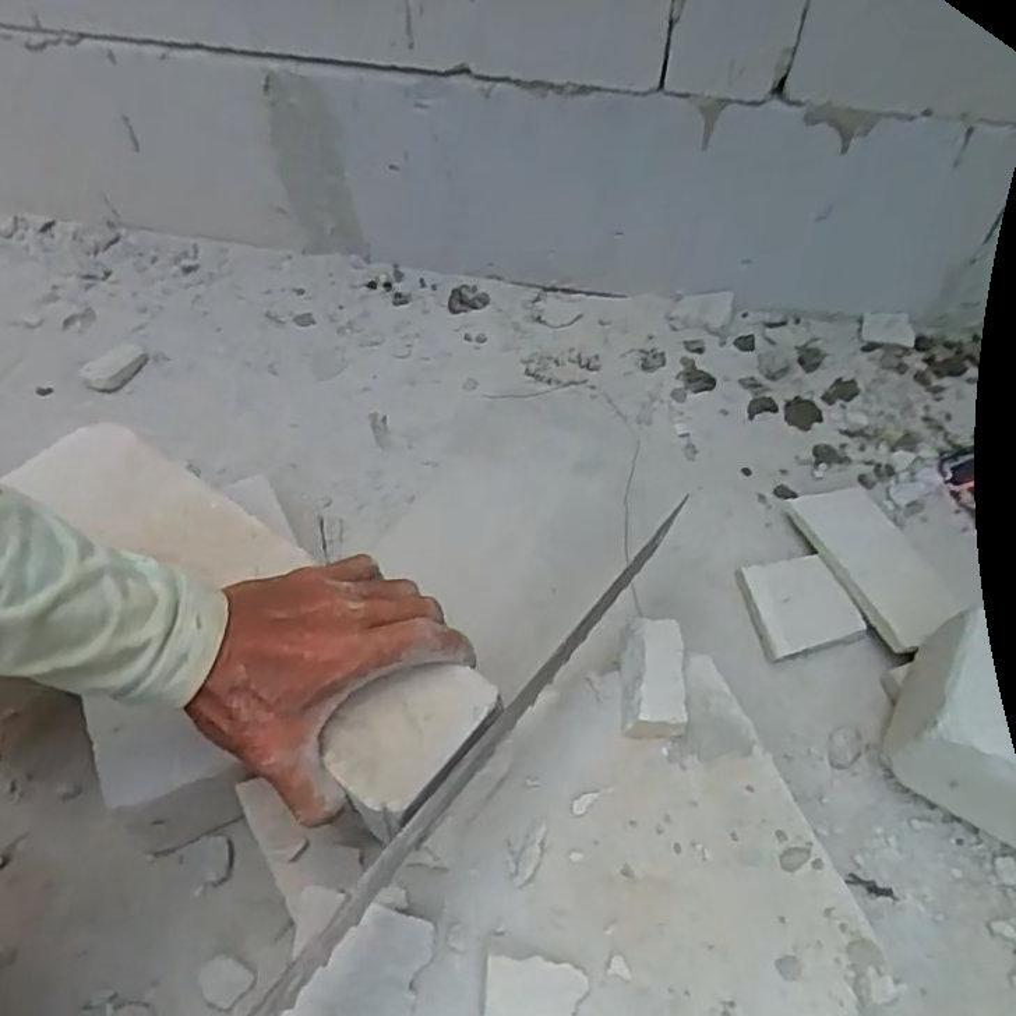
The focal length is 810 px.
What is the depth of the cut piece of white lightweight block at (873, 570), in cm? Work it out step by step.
Edges: (806, 495), (922, 643)
Physical span ≈ 13.8 cm
Span in pixels = √((922 − 806)² + (643 − 495)²) = 188 px
Depth = focal length × physical span ÷ span in pixels = 810 × 13.8 ÷ 188 = 59.5 cm
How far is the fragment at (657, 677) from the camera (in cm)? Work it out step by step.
Edges: (650, 619), (655, 737)
Physical span ≈ 6.8 cm
Span in pixels = √((655 − 650)² + (737 − 619)²) = 118 px
Depth = focal length × physical span ÷ span in pixels = 810 × 6.8 ÷ 118 = 46.7 cm
